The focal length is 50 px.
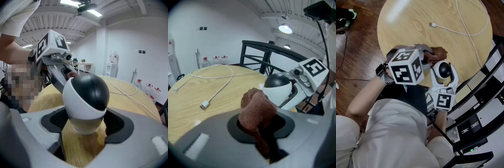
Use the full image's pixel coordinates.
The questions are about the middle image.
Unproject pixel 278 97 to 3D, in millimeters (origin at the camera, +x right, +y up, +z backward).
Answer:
(61, -33, -102)

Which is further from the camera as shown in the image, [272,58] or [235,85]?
[272,58]

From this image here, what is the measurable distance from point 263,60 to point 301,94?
1.465 m

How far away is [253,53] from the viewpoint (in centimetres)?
234.1

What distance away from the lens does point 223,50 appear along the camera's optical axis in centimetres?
135.1

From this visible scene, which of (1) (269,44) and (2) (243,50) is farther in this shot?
(2) (243,50)

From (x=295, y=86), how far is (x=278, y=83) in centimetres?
6.2

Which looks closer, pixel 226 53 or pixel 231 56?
pixel 226 53

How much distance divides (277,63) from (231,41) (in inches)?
146.84

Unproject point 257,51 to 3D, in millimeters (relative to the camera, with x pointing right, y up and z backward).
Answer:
(260, 1828, -2422)

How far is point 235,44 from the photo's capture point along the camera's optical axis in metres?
1.503

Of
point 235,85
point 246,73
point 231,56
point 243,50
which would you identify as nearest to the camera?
point 235,85

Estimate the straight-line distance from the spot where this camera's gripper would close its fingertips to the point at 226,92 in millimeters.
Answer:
128

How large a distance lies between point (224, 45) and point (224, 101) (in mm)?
1897

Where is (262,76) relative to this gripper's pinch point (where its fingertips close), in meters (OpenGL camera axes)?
(0.049, 0.098, -0.217)

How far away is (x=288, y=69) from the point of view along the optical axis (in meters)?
3.319

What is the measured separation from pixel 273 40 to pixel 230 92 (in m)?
4.958

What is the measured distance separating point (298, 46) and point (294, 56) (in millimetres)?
5190

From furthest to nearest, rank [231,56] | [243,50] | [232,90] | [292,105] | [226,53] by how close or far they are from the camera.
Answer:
[231,56], [226,53], [243,50], [232,90], [292,105]

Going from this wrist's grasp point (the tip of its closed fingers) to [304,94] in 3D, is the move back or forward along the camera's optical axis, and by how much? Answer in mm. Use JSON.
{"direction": "back", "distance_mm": 25}

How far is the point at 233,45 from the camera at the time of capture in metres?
1.477

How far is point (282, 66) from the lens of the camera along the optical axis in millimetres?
3517

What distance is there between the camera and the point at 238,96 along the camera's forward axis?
0.541 ft

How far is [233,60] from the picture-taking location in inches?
73.67

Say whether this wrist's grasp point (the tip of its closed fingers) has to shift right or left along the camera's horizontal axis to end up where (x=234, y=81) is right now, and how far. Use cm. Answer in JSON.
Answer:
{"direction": "left", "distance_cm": 10.2}

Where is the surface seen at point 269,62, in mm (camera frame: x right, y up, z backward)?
(695, 875, -1819)

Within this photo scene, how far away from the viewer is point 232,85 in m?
0.201
